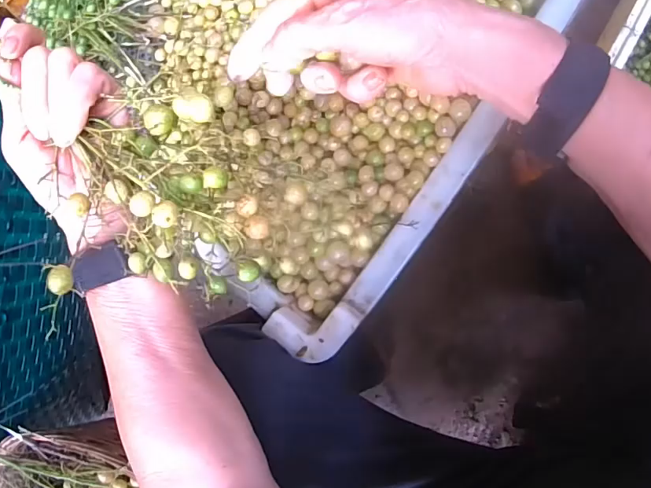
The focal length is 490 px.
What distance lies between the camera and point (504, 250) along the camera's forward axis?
67.0 centimetres

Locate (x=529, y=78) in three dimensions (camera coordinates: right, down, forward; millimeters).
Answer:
(93, -74, 197)

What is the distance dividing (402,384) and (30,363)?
0.544 m

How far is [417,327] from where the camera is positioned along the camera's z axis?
2.360 ft

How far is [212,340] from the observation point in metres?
0.375

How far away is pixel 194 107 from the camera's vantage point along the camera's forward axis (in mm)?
420

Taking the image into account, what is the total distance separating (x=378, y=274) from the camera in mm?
382

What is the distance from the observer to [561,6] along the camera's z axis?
1.035 ft

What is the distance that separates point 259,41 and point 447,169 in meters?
0.178

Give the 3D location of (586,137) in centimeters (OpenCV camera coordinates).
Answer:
(12.4, -4.9, 20.2)

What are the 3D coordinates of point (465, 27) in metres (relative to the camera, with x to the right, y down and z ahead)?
(0.063, -0.097, 0.196)

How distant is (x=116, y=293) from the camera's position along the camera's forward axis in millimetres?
268

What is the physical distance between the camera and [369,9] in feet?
0.653

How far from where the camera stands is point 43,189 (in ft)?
0.763
